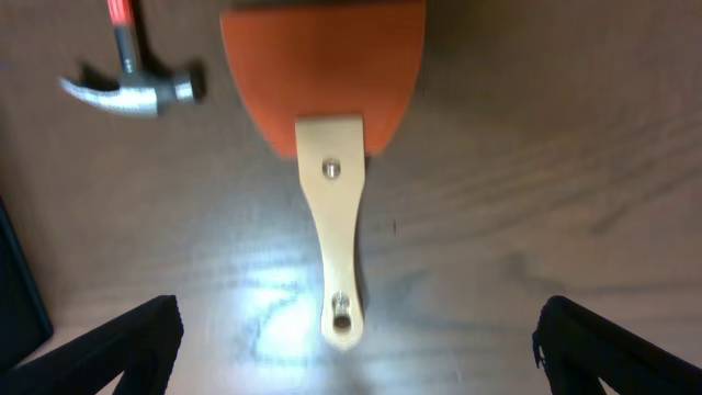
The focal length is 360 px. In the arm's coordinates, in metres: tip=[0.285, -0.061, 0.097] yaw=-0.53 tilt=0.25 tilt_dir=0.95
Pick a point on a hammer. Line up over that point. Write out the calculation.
Hammer: pixel (145, 93)
Where the gripper would land: (344, 229)
Gap right in the picture: about -0.099 m
Gap up in the picture: about 0.070 m
Picture right, in the arm's axes = (cos(yaw), sin(yaw)) = (cos(-0.53), sin(-0.53)) = (0.863, -0.506)
Picture up, in the arm's axes = (-sin(yaw), cos(yaw)) = (0.506, 0.863)
Move = gap right * picture right + gap up * picture up = -0.099 * (0.863, -0.506) + 0.070 * (0.506, 0.863) = (-0.050, 0.111) m
Target = tip + move = (0.285, -0.061) + (-0.050, 0.111) = (0.235, 0.050) m
Distance to move = sqrt((-0.050)^2 + 0.111^2) = 0.122 m
Already lined up (within 0.02 m)? 0.122 >= 0.02, so no
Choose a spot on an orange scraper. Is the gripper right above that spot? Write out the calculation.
Orange scraper: pixel (325, 59)
Where the gripper would land: (344, 229)
Gap right in the picture: about -0.010 m
Gap up in the picture: about 0.086 m
Picture right, in the arm's axes = (cos(yaw), sin(yaw)) = (cos(-0.53), sin(-0.53)) = (0.863, -0.506)
Picture up, in the arm's axes = (-sin(yaw), cos(yaw)) = (0.506, 0.863)
Move = gap right * picture right + gap up * picture up = -0.010 * (0.863, -0.506) + 0.086 * (0.506, 0.863) = (0.035, 0.079) m
Target = tip + move = (0.285, -0.061) + (0.035, 0.079) = (0.320, 0.018) m
Distance to move = sqrt(0.035^2 + 0.079^2) = 0.086 m
Lined up (within 0.02 m)? 0.086 >= 0.02, so no
